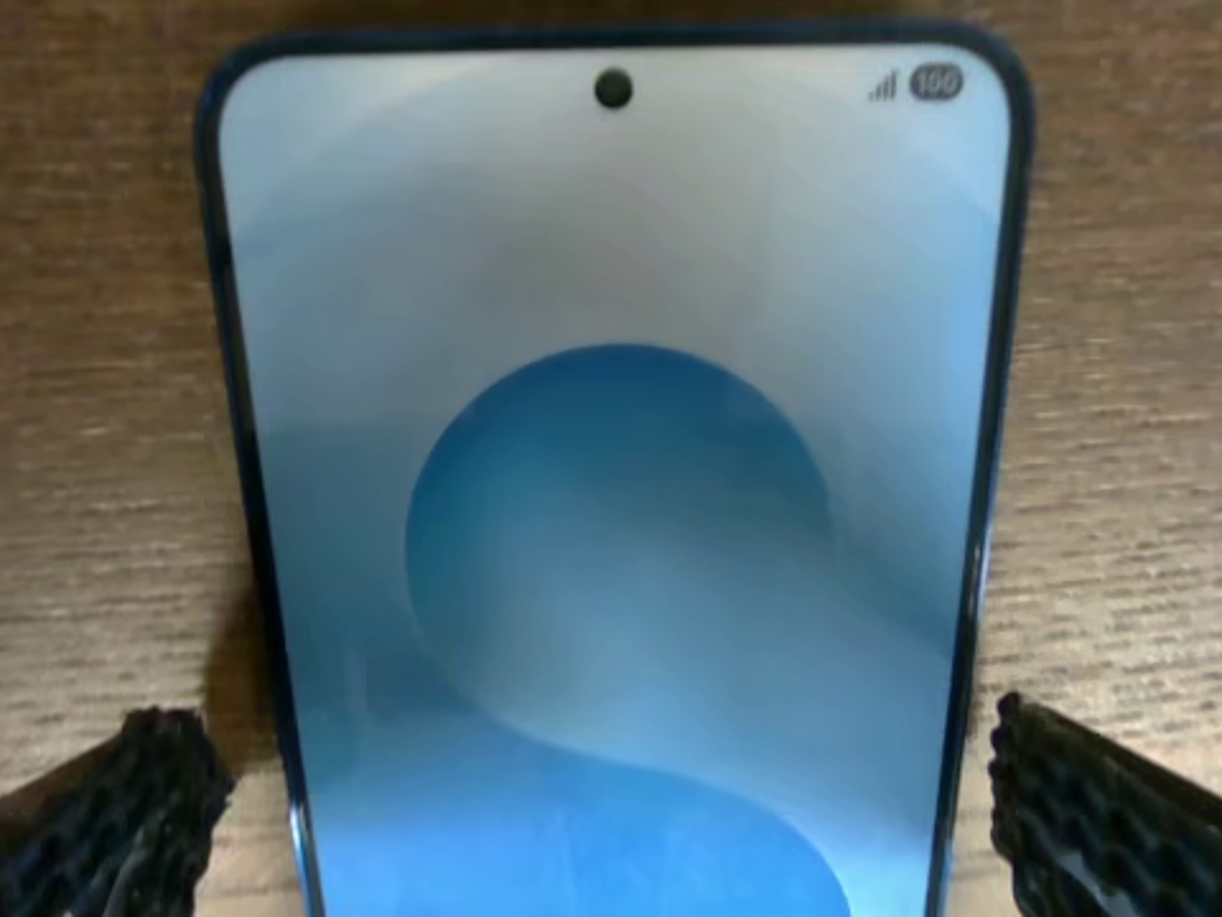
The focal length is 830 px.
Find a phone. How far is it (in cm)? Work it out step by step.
Location: (614, 258)
Edges: (243, 469), (994, 469)
Span in the image = 994 − 243 = 751 px
Physical span ≈ 7.7 cm
Depth = focal length × physical span / span in the image = 830 × 7.7 / 751 = 8.5 cm
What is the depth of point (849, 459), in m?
0.08
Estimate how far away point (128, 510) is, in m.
0.09
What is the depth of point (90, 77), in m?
0.08
